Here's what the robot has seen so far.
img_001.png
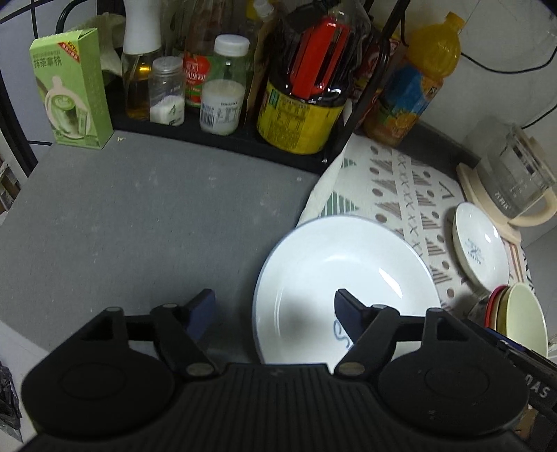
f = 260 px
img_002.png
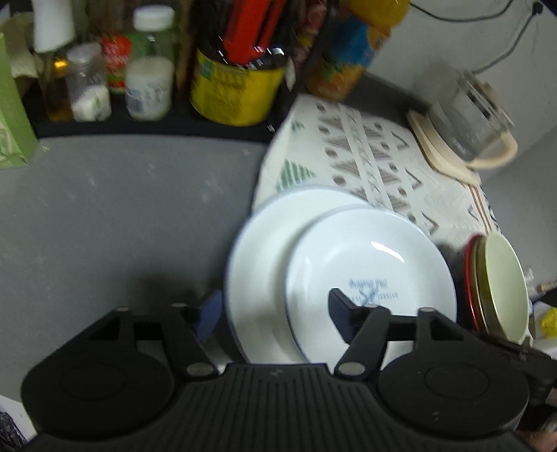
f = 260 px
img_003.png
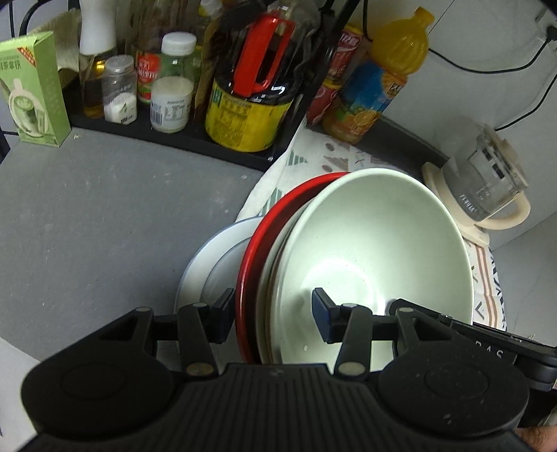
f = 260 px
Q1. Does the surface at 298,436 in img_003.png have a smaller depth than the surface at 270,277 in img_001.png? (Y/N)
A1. Y

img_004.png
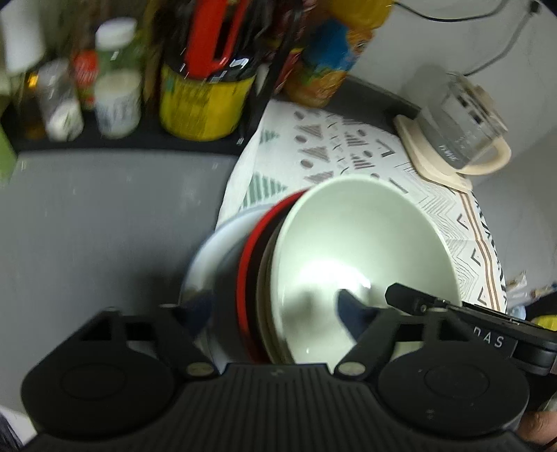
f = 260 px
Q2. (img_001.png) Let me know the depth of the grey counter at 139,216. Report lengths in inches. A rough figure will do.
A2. 10

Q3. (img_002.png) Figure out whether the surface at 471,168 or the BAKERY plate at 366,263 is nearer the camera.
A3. BAKERY plate at 366,263

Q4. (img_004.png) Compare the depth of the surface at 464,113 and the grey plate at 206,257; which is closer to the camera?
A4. grey plate at 206,257

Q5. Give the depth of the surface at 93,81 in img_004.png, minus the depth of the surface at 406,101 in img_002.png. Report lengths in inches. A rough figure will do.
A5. -11

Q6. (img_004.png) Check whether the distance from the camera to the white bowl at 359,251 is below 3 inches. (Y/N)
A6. N

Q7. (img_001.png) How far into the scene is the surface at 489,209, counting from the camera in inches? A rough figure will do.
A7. 16

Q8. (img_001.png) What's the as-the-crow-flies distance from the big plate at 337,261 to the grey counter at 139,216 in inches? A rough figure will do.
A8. 9

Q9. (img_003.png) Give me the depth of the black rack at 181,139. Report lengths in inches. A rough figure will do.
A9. 12

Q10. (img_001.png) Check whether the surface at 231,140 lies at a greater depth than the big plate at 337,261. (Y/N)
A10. Y

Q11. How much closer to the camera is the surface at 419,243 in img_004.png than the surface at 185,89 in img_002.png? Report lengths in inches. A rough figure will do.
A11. 4

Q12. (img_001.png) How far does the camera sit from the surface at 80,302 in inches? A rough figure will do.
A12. 8

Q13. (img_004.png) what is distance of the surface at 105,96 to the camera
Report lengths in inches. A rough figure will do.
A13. 8

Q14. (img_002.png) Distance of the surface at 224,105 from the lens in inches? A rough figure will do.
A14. 10

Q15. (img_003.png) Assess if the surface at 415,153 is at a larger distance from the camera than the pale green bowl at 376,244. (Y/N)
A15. Y

